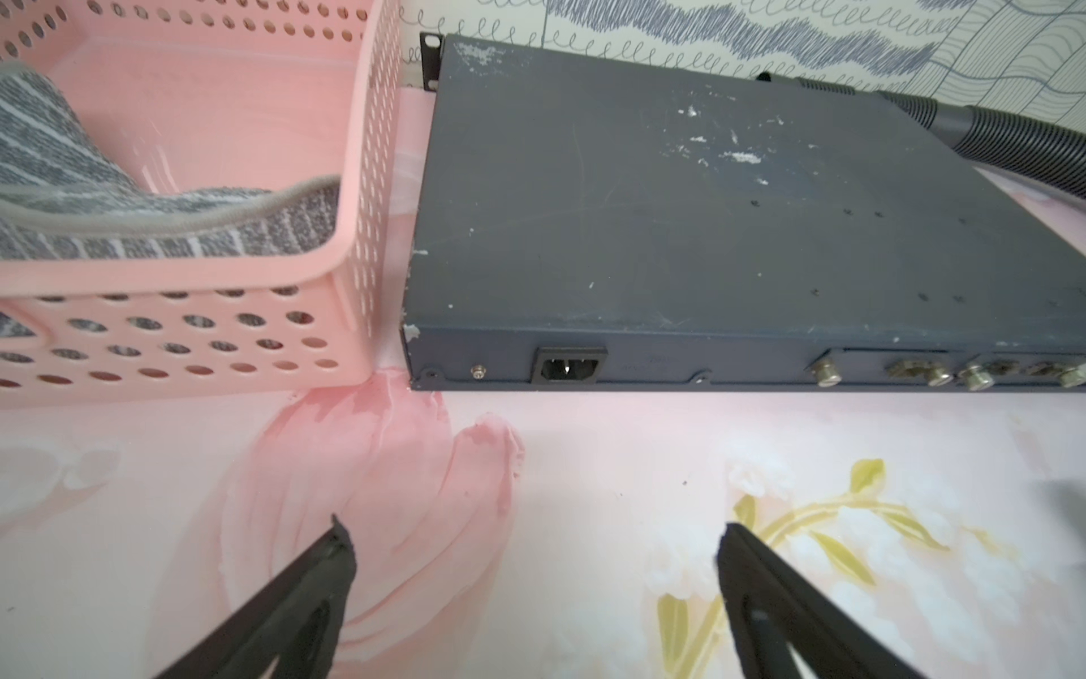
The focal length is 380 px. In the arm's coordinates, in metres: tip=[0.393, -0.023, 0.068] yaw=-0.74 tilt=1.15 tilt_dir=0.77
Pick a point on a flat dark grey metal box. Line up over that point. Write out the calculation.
Flat dark grey metal box: pixel (675, 205)
Going straight down, the gripper lands at: (515, 583)
Error right in the picture ≈ 0.083 m
Error up in the picture ≈ 0.170 m
Picture right, in the arm's axes = (cos(yaw), sin(yaw)) = (cos(-0.74), sin(-0.74)) = (0.738, -0.674)
Picture up, in the arm's axes = (-sin(yaw), cos(yaw)) = (0.674, 0.738)
Move = error right × picture right + error up × picture up = 0.083 × (0.738, -0.674) + 0.170 × (0.674, 0.738) = (0.176, 0.070) m
New position = tip + move = (0.393, -0.023) + (0.176, 0.070) = (0.569, 0.047) m
Distance to move = √(0.176² + 0.070²) = 0.189 m
Already lined up (within 0.02 m)? 0.189 ≥ 0.02, so no
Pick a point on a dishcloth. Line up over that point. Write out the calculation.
Dishcloth: pixel (89, 200)
Going straight down, the gripper lands at: (515, 583)
Error right in the picture ≈ -0.212 m
Error up in the picture ≈ 0.139 m
Picture right, in the arm's axes = (cos(yaw), sin(yaw)) = (cos(-0.74), sin(-0.74)) = (0.738, -0.674)
Picture up, in the arm's axes = (-sin(yaw), cos(yaw)) = (0.674, 0.738)
Move = error right × picture right + error up × picture up = -0.212 × (0.738, -0.674) + 0.139 × (0.674, 0.738) = (-0.063, 0.245) m
New position = tip + move = (0.393, -0.023) + (-0.063, 0.245) = (0.330, 0.222) m
Distance to move = √((-0.063)² + 0.245²) = 0.253 m
Already lined up (within 0.02 m)? 0.253 ≥ 0.02, so no
